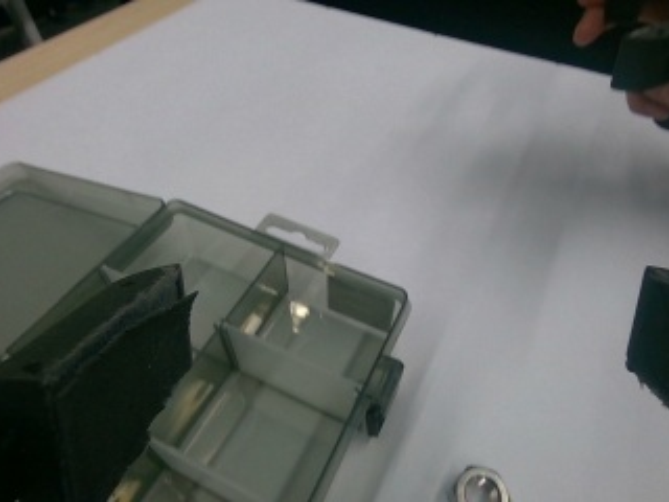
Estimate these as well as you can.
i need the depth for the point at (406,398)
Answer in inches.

8.1

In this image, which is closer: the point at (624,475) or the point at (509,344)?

point at (624,475)

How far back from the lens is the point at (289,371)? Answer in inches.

7.3

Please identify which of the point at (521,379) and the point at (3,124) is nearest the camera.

point at (521,379)

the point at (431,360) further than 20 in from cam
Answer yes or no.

no

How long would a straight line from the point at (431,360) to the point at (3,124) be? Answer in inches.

13.4

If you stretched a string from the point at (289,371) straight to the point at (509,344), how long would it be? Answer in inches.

4.5

